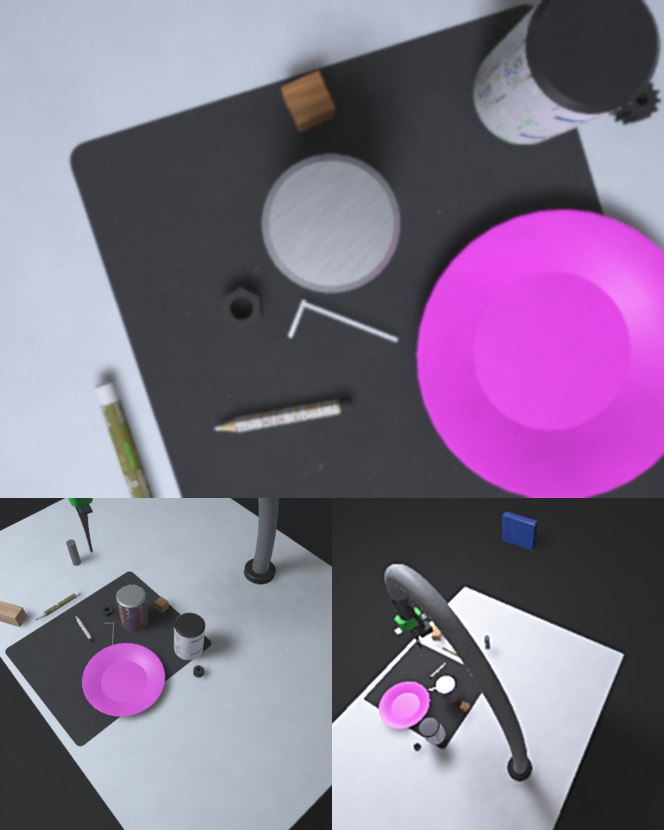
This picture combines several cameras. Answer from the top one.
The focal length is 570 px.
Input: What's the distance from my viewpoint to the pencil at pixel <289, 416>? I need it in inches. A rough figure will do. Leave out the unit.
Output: 16
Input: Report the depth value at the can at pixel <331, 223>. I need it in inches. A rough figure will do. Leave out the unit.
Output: 12
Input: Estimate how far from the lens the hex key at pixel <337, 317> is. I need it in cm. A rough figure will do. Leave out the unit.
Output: 41
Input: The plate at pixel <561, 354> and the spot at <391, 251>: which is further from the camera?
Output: plate at pixel <561, 354>
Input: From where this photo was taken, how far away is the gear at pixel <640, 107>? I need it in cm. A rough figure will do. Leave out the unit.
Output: 40
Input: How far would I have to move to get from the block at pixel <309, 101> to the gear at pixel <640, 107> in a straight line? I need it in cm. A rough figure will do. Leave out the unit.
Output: 23
